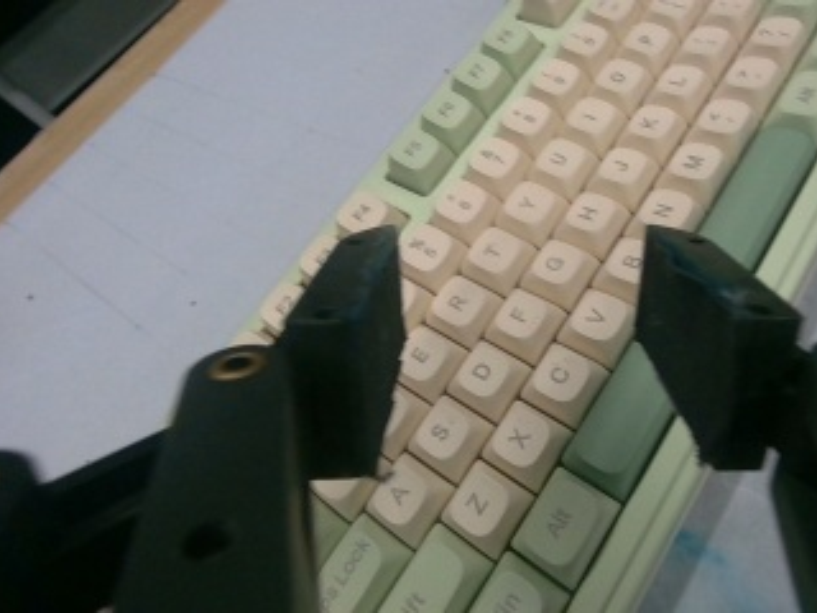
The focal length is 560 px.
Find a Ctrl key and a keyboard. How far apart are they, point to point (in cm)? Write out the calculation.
Ctrl key: at (557, 540), depth ≈ 12.6 cm
Keyboard: at (626, 116), depth ≈ 18.2 cm
Gap across the image ≈ 11.9 cm
Depth gap = 18.2 - 12.6 = 5.6 cm
Distance = √(gap across the image² + depth gap²) = √(11.9² + 5.6²) = 13.2 cm
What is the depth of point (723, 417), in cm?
8.2
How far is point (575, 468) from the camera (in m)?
0.14
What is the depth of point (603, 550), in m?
0.13
